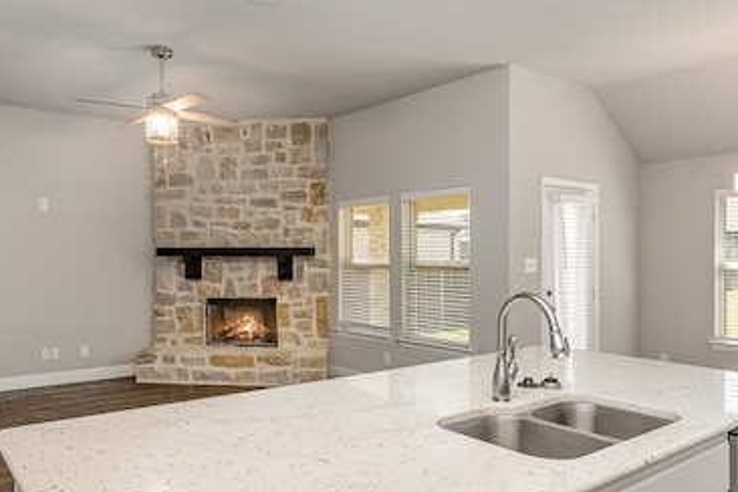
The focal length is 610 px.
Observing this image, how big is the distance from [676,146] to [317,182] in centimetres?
364

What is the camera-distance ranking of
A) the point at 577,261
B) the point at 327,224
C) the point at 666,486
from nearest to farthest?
the point at 666,486 < the point at 577,261 < the point at 327,224

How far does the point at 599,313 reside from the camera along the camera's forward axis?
602 cm

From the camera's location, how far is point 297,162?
682 centimetres

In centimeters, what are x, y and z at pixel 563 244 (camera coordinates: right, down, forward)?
(173, 0, 562)

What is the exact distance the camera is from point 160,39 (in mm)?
4287

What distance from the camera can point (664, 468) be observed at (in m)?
1.69

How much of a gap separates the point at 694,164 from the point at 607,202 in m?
0.95

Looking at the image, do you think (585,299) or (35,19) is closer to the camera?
(35,19)

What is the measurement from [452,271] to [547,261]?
2.70ft

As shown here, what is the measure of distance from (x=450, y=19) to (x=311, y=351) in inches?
151

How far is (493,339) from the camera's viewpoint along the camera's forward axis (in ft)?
17.2

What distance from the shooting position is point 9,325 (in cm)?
600

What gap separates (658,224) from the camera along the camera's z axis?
6554 millimetres

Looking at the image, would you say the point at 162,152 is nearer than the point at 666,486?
No

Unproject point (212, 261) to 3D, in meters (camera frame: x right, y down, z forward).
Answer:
(-1.78, 0.18, 6.86)

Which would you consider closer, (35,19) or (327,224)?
(35,19)

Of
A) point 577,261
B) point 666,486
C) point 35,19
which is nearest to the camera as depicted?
point 666,486

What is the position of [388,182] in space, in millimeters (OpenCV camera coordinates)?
(177, -626, 6157)

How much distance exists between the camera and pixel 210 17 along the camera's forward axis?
393 cm

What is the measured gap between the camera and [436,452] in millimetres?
1580

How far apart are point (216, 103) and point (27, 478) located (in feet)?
16.9

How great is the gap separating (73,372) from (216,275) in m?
1.84
